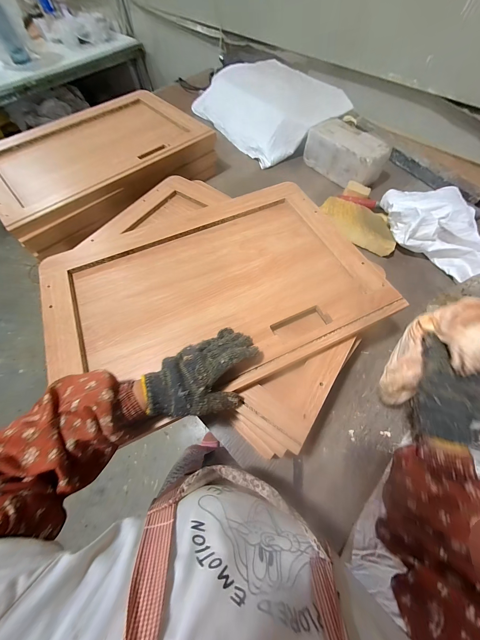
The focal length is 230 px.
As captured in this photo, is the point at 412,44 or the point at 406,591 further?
the point at 412,44

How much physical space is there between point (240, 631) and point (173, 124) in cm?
94.5

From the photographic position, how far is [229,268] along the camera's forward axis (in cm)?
44.4

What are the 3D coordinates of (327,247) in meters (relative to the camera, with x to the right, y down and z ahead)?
(0.174, -0.145, 0.450)

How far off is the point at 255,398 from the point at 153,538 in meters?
0.192

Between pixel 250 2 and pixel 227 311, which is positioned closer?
pixel 227 311

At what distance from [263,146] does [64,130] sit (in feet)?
1.927

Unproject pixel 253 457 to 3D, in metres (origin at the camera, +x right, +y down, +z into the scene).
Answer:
(0.024, 0.240, 0.394)

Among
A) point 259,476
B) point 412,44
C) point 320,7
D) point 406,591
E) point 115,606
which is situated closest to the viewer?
point 115,606

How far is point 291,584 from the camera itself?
0.196m

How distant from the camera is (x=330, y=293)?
1.353 feet

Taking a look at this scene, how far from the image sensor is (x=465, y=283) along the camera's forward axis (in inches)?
16.40

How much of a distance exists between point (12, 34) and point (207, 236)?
1.642m

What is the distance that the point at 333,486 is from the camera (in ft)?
1.240

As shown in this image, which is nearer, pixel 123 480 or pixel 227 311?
pixel 227 311

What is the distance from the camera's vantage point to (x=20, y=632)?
0.130 metres

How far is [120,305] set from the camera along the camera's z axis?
15.99 inches

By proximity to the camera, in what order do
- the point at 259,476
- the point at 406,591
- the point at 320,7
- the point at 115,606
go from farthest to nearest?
the point at 320,7, the point at 259,476, the point at 406,591, the point at 115,606

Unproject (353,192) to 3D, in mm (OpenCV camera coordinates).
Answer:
(320, -359, 638)

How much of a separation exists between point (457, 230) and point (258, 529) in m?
0.704

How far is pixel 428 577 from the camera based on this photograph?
229mm

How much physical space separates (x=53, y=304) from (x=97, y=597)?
390 mm

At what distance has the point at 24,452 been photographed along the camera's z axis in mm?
218
